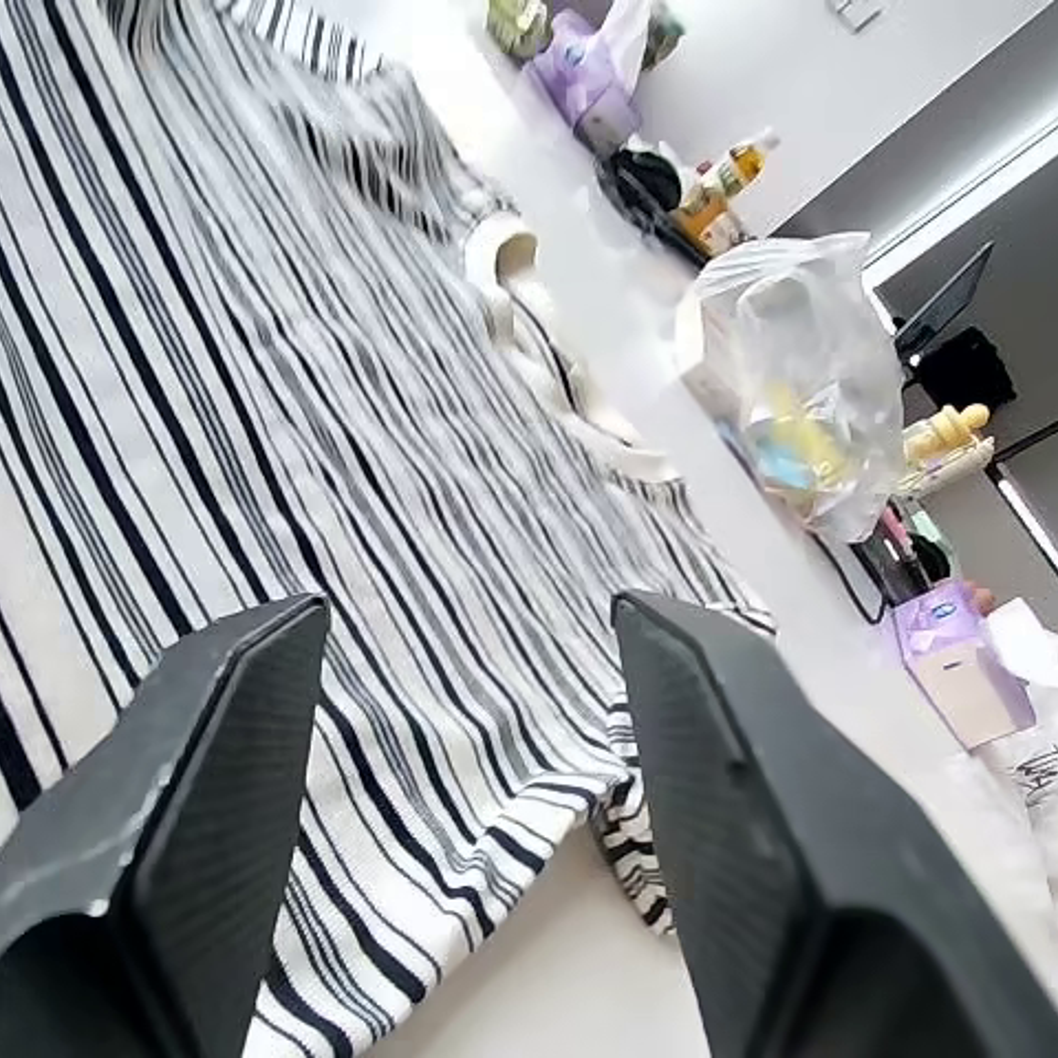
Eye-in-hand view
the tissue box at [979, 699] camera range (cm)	60
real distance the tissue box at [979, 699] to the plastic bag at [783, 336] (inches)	15
